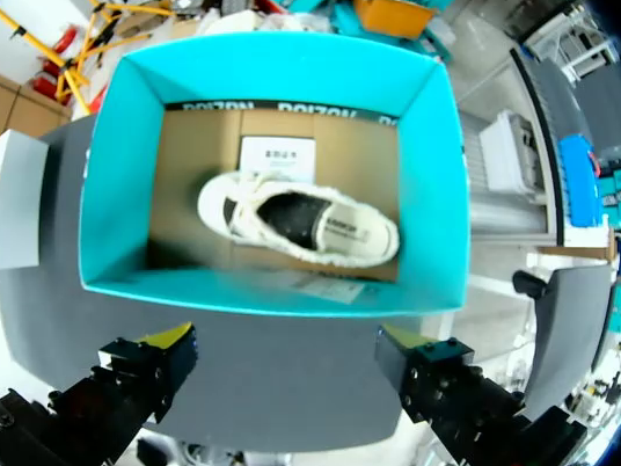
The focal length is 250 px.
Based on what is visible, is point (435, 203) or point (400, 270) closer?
point (435, 203)

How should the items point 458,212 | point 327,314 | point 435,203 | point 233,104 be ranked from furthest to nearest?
point 233,104 → point 435,203 → point 458,212 → point 327,314

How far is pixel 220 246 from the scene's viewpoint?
1.092 ft

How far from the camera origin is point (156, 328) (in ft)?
1.056

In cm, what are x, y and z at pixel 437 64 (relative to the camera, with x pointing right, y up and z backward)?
(16.0, 20.6, -21.8)

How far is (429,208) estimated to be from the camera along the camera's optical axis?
0.276 meters

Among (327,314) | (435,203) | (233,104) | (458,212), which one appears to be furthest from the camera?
(233,104)

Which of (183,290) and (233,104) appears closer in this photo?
(183,290)

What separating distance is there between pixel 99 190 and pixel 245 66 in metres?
0.229

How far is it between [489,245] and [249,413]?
555 mm

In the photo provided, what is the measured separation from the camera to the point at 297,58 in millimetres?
238

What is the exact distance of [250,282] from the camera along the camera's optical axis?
0.262 metres

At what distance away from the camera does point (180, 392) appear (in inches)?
12.57

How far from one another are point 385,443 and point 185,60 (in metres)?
0.740

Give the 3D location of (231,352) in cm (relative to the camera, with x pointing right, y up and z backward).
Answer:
(-12.0, -18.5, -33.3)

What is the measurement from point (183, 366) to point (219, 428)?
0.407 m

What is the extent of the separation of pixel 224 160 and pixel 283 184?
0.440 ft

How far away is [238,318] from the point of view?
0.336 meters

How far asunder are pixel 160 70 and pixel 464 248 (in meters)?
0.416

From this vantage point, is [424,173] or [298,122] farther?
[298,122]

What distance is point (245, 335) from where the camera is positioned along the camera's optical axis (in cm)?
33.6

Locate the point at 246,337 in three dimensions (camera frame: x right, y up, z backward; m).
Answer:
(-0.095, -0.157, -0.336)

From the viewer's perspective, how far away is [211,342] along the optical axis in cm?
33.0
